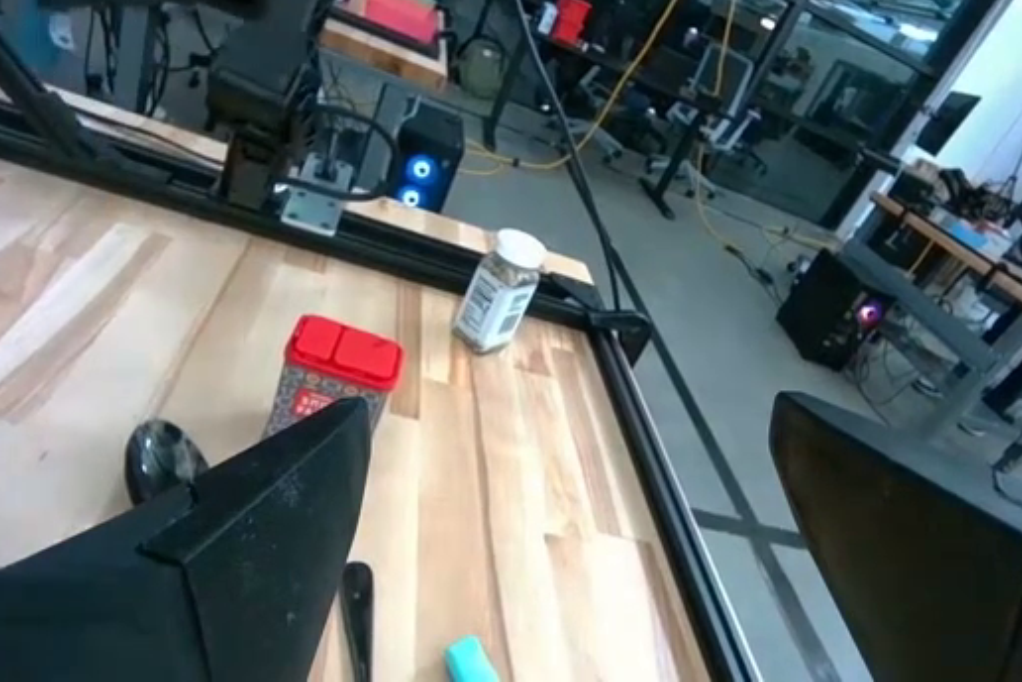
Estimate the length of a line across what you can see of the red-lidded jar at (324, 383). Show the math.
True span ≈ 6.0 cm
Edge pixels: (282, 373), (386, 400)
Apparent span = √((386 - 282)² + (400 - 373)²) = 107 px
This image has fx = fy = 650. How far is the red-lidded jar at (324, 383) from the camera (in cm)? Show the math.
Depth = focal length × true span / apparent span = 650 × 6.0 / 107 = 36.4 cm
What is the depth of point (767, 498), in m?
2.185
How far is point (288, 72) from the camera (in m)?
0.524
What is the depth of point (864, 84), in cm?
478.5
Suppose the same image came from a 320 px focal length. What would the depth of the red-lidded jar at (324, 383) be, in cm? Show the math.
Depth = focal length × true span / apparent span = 320 × 6.0 / 107 = 17.9 cm
